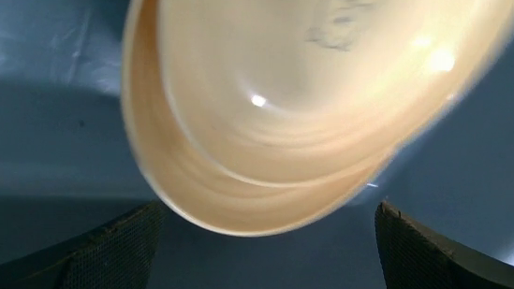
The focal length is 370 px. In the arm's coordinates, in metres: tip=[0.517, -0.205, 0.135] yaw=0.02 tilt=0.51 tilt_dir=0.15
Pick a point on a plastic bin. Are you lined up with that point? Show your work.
Plastic bin: pixel (37, 122)
Where the gripper would land: (212, 121)
Offset right in the picture ≈ -0.080 m
Offset up in the picture ≈ -0.006 m
Picture right, in the arm's axes = (cos(yaw), sin(yaw)) = (cos(0.02), sin(0.02)) = (1.000, 0.020)
Picture up, in the arm's axes = (-sin(yaw), cos(yaw)) = (-0.020, 1.000)
Move = offset right * picture right + offset up * picture up = -0.080 * (1.000, 0.020) + (-0.006) * (-0.020, 1.000) = (-0.080, -0.008) m
Target = tip + move = (0.517, -0.205) + (-0.080, -0.008) = (0.437, -0.213) m
Length of the move = sqrt((-0.080)^2 + (-0.008)^2) = 0.080 m
Lined up (within 0.02 m)? 0.080 >= 0.02, so no
